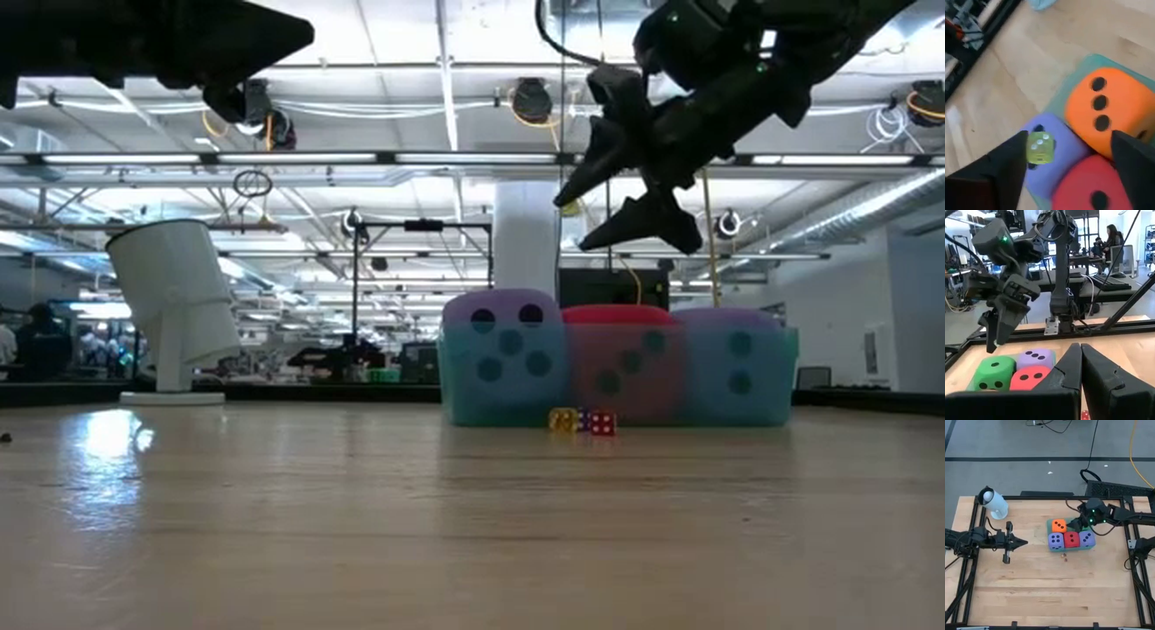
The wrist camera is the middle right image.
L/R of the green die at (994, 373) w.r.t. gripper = Left.
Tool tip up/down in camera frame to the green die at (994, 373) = Down.
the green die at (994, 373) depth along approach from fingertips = 9 inches.
